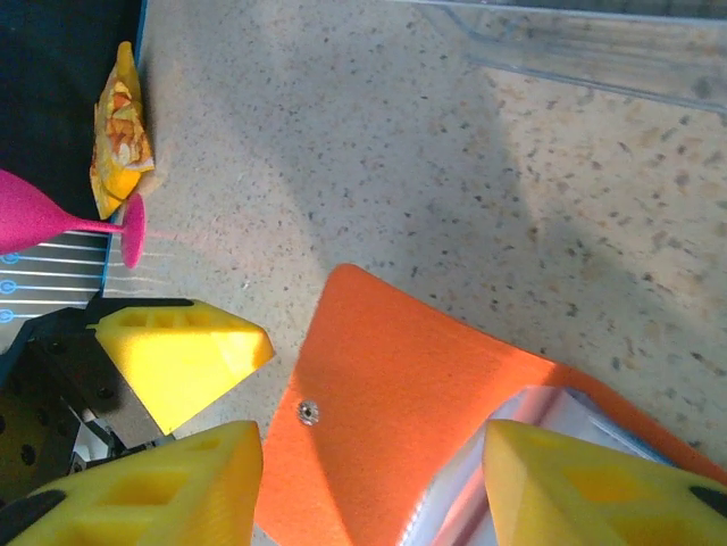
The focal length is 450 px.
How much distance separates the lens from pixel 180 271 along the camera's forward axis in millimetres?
340

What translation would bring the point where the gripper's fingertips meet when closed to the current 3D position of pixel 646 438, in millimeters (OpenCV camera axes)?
(66, 4, 12)

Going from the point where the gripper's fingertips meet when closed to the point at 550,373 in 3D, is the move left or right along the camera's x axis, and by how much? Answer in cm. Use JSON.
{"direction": "right", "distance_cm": 4.9}

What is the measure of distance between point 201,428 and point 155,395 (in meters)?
0.134

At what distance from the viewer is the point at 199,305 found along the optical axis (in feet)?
0.604

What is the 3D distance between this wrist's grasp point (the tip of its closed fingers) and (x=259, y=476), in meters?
0.025

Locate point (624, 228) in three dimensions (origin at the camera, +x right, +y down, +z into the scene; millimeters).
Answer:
(66, -13, 113)

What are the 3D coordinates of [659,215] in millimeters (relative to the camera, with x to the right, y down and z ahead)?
(72, -15, 107)

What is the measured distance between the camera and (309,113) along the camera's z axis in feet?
0.730

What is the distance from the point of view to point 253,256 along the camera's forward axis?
25.5cm

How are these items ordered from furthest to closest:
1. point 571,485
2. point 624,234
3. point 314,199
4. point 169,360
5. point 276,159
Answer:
point 276,159 > point 314,199 > point 169,360 > point 624,234 > point 571,485

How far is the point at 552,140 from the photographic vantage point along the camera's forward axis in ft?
0.420

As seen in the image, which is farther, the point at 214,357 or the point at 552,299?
the point at 214,357

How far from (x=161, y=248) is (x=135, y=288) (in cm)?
8.1

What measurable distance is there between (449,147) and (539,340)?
73mm

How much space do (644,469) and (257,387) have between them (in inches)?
8.07

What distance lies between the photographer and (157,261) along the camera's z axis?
1.257 feet

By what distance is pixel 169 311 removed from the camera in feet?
0.581

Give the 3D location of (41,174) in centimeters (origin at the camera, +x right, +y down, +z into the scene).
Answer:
(-37.9, -12.1, 51.5)

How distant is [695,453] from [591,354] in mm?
30

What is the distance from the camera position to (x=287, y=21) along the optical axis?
244 millimetres

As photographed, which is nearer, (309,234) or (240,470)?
(240,470)

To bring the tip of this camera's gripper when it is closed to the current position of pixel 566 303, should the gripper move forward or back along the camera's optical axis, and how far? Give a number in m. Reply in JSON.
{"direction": "forward", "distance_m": 0.030}

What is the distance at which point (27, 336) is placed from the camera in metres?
0.155

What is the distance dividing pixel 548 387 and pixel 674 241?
47 mm

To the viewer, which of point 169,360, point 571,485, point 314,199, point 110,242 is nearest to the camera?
point 571,485

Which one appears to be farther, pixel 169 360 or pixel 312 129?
pixel 312 129
